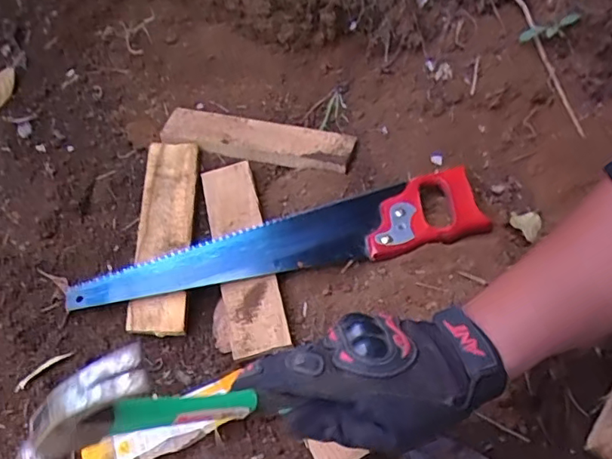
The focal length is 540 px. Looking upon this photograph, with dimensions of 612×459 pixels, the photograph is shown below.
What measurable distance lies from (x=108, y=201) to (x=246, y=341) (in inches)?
11.09

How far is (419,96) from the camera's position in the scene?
2.255ft

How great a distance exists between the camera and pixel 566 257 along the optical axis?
412mm

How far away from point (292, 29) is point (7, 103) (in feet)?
1.457

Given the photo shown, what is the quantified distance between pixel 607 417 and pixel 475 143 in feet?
1.082

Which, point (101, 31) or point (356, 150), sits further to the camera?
point (101, 31)

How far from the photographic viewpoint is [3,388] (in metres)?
0.528

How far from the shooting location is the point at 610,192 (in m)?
0.429

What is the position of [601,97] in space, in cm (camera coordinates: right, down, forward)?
(34.3, -15.3, 65.2)

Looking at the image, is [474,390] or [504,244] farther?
[504,244]

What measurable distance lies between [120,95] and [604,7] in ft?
2.052

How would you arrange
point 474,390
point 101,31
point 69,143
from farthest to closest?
point 101,31 > point 69,143 > point 474,390

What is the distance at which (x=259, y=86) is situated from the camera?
29.36 inches

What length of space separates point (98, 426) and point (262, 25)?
0.621 m

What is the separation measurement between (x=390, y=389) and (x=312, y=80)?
50.0 centimetres

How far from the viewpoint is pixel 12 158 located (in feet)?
2.407

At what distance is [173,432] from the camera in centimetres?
48.6

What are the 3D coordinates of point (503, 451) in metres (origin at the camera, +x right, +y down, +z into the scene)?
(0.169, 0.190, 0.475)

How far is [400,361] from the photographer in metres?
0.349

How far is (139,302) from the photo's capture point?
57.4 cm

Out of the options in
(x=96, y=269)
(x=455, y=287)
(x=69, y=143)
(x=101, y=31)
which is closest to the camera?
(x=455, y=287)

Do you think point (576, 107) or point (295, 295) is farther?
point (576, 107)

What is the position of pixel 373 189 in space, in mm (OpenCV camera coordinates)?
(80, -47, 654)
